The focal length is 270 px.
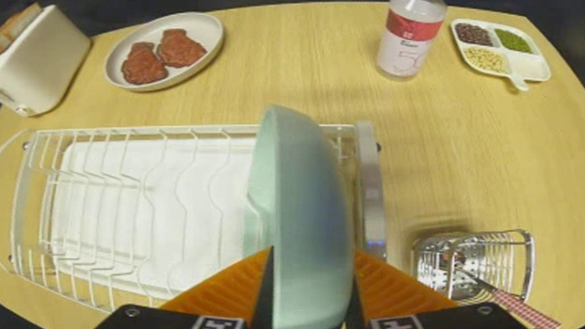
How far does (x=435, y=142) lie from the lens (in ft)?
0.895

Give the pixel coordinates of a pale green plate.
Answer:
(300,211)

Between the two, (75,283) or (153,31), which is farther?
(153,31)

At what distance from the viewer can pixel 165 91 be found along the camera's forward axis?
0.310 m

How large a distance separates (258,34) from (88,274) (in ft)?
1.306

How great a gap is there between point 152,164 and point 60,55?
321mm

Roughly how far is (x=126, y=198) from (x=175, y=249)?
86 mm

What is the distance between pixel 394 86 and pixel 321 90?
0.320 ft

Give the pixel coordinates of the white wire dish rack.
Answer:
(134, 211)

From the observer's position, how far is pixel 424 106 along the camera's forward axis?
290 millimetres

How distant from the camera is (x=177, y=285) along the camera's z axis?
216 millimetres

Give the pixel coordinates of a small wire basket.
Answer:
[476,261]

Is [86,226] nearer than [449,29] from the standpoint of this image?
Yes

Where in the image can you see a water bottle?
(410, 27)

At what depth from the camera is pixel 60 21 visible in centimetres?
27.3

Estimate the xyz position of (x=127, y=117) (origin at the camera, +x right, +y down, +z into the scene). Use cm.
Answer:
(-22.0, -5.9, 29.6)

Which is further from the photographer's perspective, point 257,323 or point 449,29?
point 449,29

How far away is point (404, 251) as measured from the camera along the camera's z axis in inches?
9.43

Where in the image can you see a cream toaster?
(29,61)

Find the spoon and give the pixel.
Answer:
[507,301]

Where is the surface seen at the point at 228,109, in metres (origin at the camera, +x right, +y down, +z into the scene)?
(-0.074, -0.064, 0.296)

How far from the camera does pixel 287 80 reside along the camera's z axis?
31.1cm

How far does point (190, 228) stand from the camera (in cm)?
23.8
